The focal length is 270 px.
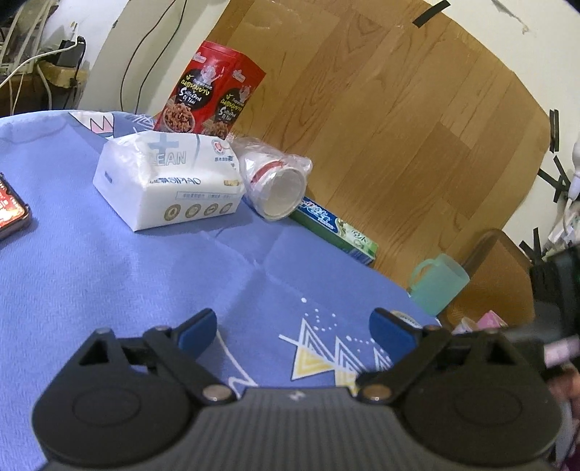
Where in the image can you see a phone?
[11,214]

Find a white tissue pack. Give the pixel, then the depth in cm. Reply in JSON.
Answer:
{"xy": [167, 180], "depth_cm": 18.7}

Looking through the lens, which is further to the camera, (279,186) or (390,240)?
(390,240)

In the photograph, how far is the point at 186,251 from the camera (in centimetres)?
20.1

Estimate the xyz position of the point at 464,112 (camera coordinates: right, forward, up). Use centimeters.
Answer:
(31.9, 39.4, 26.1)

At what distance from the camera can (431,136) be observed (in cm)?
42.4

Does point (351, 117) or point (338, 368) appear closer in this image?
point (338, 368)

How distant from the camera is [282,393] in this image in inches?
2.43

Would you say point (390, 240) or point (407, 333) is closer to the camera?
point (407, 333)

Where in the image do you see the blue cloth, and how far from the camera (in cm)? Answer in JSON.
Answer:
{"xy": [108, 283], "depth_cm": 13.4}

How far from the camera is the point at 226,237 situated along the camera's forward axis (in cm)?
25.8

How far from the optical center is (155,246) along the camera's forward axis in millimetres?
184

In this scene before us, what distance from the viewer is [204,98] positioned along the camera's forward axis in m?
0.30

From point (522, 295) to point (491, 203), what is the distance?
0.25 metres

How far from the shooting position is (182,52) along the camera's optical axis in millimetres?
436

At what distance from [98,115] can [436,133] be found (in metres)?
0.57

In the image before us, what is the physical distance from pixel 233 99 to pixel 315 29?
24.1 cm

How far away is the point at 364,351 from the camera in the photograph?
0.22m

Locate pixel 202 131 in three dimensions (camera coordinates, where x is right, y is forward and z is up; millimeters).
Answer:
(-126, 318, 156)

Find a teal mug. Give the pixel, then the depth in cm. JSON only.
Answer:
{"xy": [439, 283], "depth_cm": 42.2}

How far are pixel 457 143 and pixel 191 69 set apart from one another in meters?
0.47

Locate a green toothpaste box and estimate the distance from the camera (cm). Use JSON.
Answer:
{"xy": [336, 232], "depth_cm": 43.5}

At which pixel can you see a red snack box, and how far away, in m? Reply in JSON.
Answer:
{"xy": [206, 90], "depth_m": 0.291}
